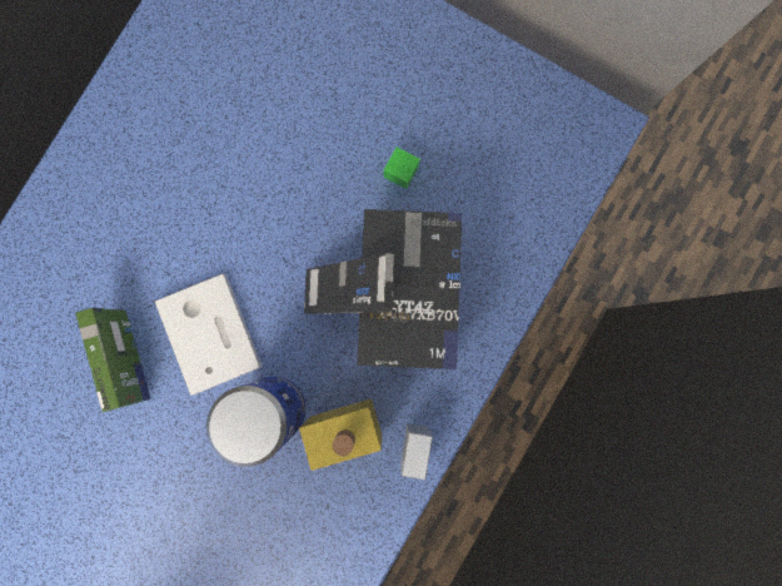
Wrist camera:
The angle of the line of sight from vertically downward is 4°.
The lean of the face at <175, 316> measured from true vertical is 90°.
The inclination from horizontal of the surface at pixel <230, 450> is 1°.
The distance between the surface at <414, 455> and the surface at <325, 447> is 82 mm.
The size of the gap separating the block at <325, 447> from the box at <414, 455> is 23 mm.
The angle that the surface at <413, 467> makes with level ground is 0°.
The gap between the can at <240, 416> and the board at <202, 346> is 11 mm.
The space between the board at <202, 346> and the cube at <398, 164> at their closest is 192 mm.
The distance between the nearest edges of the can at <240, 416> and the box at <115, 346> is 93 mm.
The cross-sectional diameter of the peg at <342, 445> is 18 mm.
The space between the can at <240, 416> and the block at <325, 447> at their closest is 5 mm.
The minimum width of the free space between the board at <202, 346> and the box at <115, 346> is 35 mm.
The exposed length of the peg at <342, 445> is 27 mm.
